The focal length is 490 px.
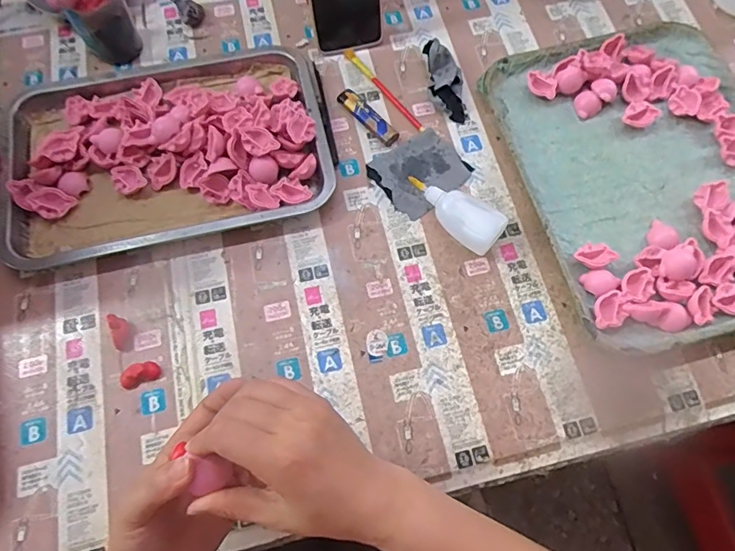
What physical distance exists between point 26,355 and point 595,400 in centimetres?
50.5

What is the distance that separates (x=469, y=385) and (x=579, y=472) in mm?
789

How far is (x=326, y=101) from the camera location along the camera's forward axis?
53.2 cm

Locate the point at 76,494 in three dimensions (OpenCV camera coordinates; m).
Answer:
(-0.232, 0.175, 0.400)

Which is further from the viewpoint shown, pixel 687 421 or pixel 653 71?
pixel 653 71

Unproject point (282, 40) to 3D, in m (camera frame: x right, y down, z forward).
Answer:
(-0.097, -0.267, 0.563)

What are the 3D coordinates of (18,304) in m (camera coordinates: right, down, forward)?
(-0.322, 0.027, 0.465)

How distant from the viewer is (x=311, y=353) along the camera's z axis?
0.441m

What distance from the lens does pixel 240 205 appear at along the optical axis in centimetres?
48.5

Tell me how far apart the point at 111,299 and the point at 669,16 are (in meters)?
0.683

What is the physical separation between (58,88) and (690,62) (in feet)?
2.297

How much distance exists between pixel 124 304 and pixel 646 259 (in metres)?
0.483

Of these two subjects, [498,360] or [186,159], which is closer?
[498,360]

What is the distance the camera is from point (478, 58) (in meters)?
0.555

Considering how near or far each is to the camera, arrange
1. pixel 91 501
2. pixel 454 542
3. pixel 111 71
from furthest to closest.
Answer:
pixel 111 71 > pixel 91 501 > pixel 454 542

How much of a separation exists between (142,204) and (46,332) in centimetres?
14.5

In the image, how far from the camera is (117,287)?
0.468 metres

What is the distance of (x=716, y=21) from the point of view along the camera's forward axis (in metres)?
0.562

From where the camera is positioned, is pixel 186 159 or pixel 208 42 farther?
pixel 208 42

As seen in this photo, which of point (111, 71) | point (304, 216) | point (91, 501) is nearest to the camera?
point (91, 501)

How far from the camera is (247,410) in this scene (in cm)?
28.6

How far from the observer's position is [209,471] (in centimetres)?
29.4

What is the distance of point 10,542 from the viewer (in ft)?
1.280
